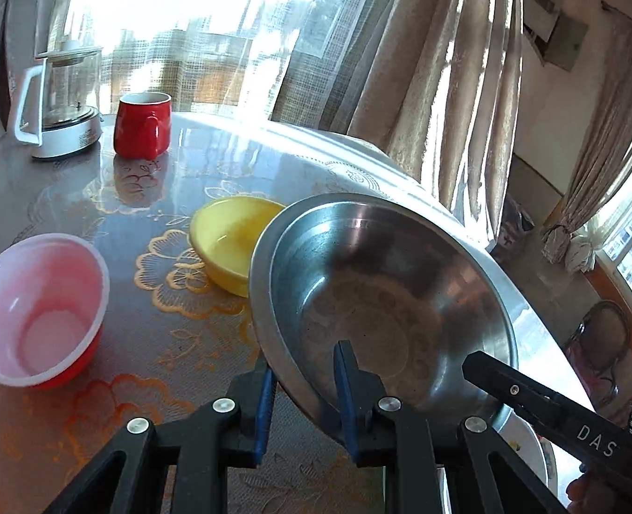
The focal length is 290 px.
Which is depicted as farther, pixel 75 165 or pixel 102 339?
pixel 75 165

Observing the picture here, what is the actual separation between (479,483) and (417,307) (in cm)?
15.8

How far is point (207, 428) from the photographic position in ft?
0.205

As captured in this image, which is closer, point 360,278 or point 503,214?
point 360,278

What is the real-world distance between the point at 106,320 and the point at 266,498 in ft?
0.558

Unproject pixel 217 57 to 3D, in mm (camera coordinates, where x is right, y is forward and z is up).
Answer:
(-290, 679, 612)

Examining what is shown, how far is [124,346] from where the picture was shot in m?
0.164

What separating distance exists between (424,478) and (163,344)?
19.0 cm

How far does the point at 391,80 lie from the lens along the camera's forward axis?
79.6 centimetres

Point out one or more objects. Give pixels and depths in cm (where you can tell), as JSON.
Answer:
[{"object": "glass pot", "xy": [62, 102]}, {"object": "red bowl", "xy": [37, 310]}, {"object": "red mug", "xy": [143, 124], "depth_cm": 29.8}, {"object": "yellow bowl", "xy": [232, 247], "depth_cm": 26.9}, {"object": "table", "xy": [17, 191]}, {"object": "steel bowl", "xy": [381, 303], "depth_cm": 19.3}]

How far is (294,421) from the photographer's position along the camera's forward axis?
0.174 meters

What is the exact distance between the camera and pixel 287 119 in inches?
36.00

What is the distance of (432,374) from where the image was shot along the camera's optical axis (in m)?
0.169

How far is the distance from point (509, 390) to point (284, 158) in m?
0.480

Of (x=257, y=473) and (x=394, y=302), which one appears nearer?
(x=257, y=473)

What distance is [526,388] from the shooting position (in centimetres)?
10.0

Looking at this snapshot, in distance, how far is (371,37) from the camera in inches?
29.05

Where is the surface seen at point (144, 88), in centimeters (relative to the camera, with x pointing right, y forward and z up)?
(-51.0, 64.6, 52.2)
